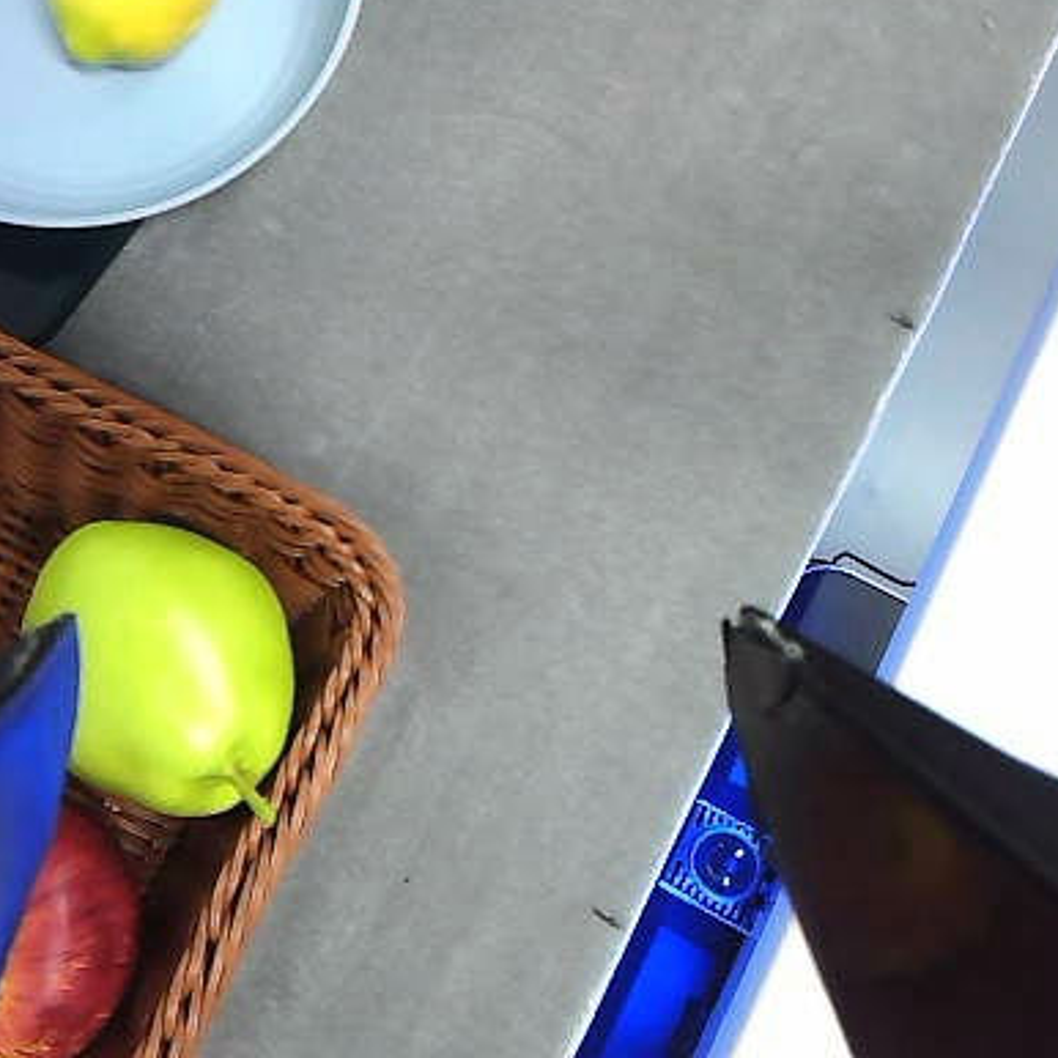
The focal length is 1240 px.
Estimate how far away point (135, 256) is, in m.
0.441
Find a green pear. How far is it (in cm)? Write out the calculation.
Pixel: (182, 631)
Opposite edges: (146, 804), (170, 528)
Apparent span = sqrt((170 - 146)**2 + (804 - 528)**2) = 277 px
Actual span ~ 7.1 cm
Distance from the camera = focal length * actual span / apparent span = 1240 * 7.1 / 277 = 31.8 cm
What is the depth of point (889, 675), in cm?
39.3
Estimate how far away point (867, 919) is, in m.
0.102
